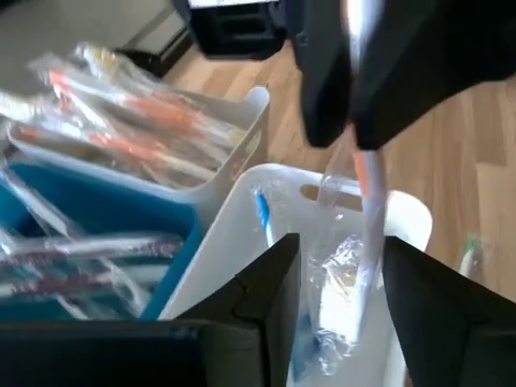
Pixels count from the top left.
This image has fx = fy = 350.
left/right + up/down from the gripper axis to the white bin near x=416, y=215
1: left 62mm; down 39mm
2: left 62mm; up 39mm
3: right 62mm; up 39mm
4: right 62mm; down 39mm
4
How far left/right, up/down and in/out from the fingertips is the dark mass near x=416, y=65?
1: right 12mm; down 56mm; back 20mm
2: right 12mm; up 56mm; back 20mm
2
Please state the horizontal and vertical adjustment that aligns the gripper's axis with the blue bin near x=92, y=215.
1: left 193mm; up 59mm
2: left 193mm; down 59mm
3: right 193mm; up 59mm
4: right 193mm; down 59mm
2
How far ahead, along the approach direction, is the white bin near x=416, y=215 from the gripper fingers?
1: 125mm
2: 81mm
1
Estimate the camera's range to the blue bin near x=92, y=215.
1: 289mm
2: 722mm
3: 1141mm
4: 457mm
1
